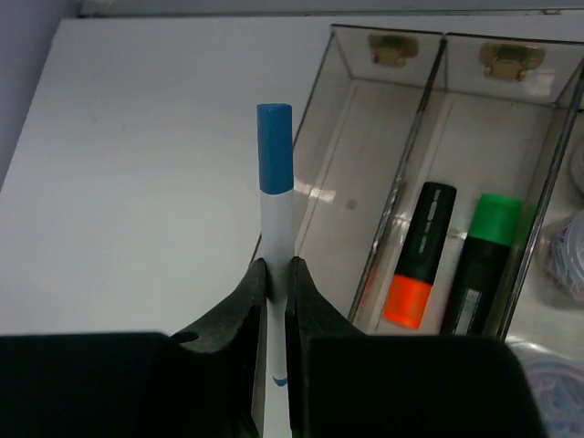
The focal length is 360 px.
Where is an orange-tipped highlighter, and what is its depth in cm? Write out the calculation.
Location: (416, 268)
Endpoints: (400, 324), (441, 184)
Size in pixels = √((441 - 400)² + (324 - 184)²) = 146 px
Actual size ≈ 10.3 cm
Distance = focal length × actual size / size in pixels = 360 × 10.3 / 146 = 25.4 cm
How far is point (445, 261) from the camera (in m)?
0.26
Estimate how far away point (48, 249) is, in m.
0.41
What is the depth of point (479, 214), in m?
0.25
